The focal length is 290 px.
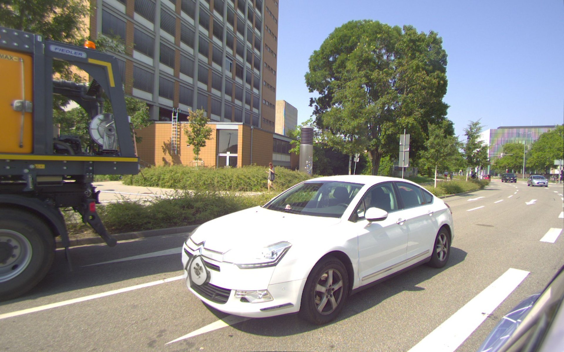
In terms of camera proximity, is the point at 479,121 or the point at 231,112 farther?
the point at 231,112

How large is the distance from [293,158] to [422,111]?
1573cm

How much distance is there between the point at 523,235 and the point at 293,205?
685 centimetres

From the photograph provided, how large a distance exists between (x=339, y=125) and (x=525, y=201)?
12607 millimetres

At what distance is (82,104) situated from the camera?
18.5 feet

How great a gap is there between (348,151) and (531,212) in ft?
25.1

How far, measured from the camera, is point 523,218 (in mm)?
9951

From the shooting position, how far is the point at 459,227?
8234 mm

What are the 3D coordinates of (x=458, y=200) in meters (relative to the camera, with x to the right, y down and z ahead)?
(10.53, 1.55, 17.04)

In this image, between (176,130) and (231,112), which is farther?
(231,112)

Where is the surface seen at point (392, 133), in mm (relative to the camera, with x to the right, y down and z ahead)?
(13467, -4397, 34243)

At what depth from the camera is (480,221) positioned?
30.4 feet

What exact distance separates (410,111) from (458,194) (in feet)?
38.2

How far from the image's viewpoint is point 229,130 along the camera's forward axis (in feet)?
90.7

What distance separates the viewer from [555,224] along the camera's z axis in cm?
895

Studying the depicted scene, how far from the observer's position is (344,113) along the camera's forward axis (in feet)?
44.8

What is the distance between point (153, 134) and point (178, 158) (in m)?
3.40

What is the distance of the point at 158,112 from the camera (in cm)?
3192

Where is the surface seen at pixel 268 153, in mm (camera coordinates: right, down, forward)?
(-998, -1928, 29981)

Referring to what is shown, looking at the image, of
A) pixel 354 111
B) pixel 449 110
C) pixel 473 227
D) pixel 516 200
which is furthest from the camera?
pixel 449 110

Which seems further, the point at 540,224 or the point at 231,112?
the point at 231,112

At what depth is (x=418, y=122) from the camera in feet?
100

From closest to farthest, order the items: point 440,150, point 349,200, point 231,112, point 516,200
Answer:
point 349,200 → point 516,200 → point 440,150 → point 231,112
